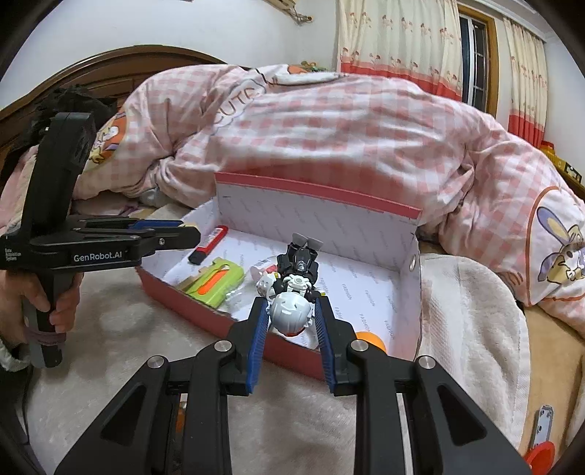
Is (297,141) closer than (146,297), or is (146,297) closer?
(146,297)

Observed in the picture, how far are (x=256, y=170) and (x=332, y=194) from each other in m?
0.110

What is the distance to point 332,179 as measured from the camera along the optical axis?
0.869 ft

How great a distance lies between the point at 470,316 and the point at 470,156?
0.891ft

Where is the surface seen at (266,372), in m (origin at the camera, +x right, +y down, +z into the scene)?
(-0.022, 0.106, 0.163)

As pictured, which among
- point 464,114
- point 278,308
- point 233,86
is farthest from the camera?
point 233,86

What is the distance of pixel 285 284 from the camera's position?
122 mm

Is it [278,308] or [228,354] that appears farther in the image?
[278,308]

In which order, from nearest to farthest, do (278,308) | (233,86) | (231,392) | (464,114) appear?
(231,392) < (278,308) < (464,114) < (233,86)

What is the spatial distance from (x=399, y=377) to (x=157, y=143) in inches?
21.64

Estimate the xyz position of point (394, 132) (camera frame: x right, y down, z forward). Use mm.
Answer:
(127, -141, 235)

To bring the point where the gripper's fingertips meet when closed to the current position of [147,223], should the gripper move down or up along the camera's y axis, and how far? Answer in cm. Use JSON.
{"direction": "up", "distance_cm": 5.7}

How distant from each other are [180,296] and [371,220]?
0.702ft

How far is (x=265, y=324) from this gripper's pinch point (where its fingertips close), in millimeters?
26

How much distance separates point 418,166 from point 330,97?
0.150m

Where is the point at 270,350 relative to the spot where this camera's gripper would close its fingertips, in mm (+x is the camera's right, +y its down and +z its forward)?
(-19, 45, 29)

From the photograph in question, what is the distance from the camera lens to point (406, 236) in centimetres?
23.6

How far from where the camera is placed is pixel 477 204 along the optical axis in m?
0.289

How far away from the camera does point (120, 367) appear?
14.0cm

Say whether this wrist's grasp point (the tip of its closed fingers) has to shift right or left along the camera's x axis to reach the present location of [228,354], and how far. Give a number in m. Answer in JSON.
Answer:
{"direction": "left", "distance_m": 0.024}

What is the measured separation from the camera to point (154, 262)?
0.232 meters

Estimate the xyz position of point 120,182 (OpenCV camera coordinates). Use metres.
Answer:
(-0.387, -0.140, 0.378)

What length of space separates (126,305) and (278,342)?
0.194 m

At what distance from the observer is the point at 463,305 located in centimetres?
20.8

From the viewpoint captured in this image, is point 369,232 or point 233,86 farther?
point 233,86

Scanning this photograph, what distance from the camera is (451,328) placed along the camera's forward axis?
180 millimetres

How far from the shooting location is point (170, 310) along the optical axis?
209 millimetres
